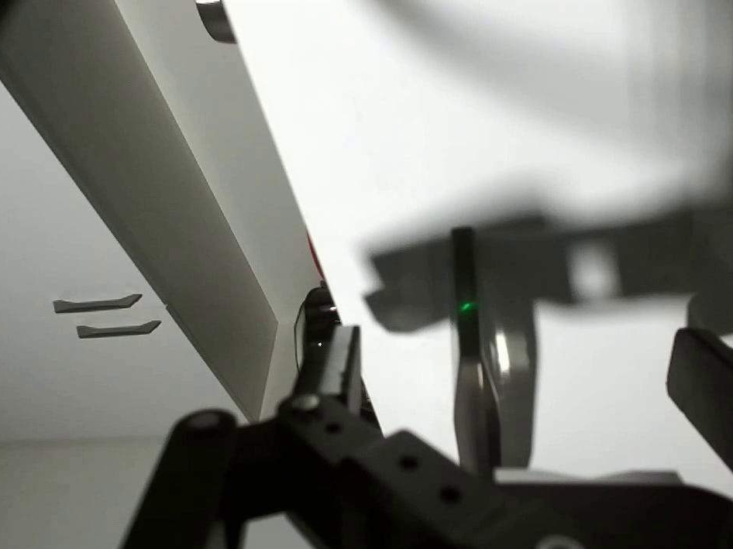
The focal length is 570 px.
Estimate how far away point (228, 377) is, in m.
1.28
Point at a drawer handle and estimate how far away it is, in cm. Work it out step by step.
Pixel: (130, 330)
Edge pixels: (77, 332), (156, 326)
Apparent span = sqrt((156 - 77)**2 + (332 - 326)**2) = 79 px
Physical span ~ 15.2 cm
Depth = focal length * physical span / apparent span = 570 * 15.2 / 79 = 109.7 cm
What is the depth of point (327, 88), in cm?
12.6
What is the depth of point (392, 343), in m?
0.18
